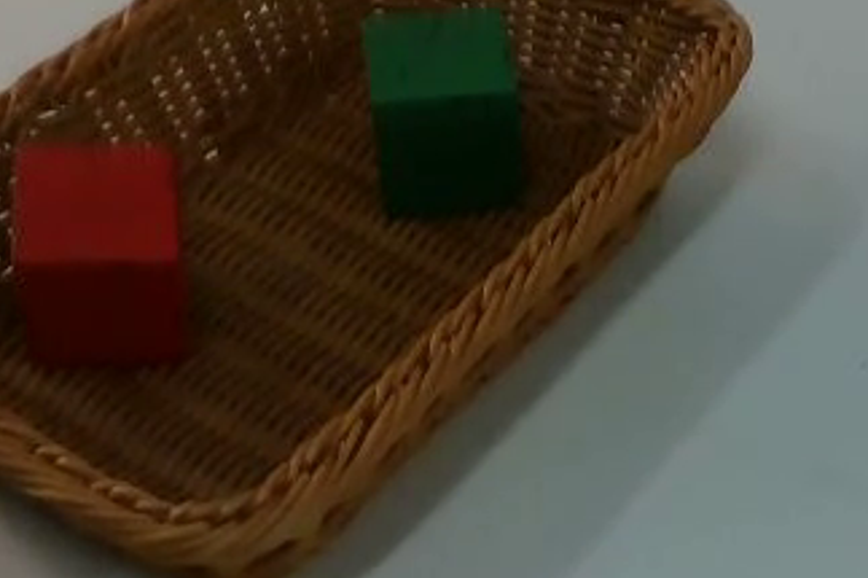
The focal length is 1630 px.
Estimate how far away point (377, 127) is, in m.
0.546
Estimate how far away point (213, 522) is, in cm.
42.2
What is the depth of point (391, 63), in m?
0.553
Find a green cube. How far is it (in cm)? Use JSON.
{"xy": [444, 76], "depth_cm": 54.8}
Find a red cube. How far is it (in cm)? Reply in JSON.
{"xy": [98, 256], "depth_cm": 49.2}
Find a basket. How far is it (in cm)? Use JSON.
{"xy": [348, 323], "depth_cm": 54.7}
